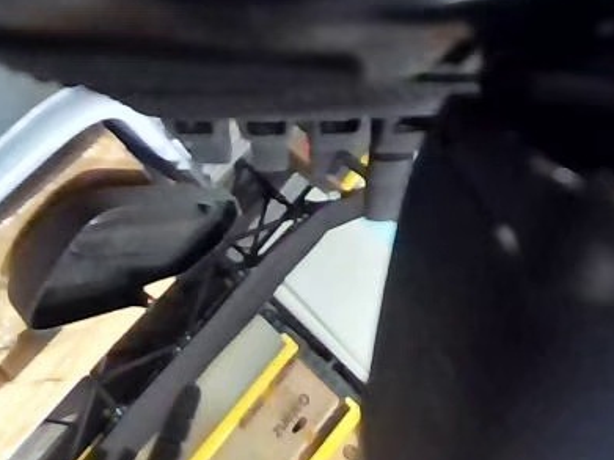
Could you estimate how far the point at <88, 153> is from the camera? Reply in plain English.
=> 0.355 meters.
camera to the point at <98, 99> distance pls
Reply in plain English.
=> The camera is 0.333 meters from the point at <98, 99>.
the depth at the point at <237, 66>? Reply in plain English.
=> About 0.054 meters.
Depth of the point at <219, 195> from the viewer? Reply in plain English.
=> Looks like 0.522 meters.
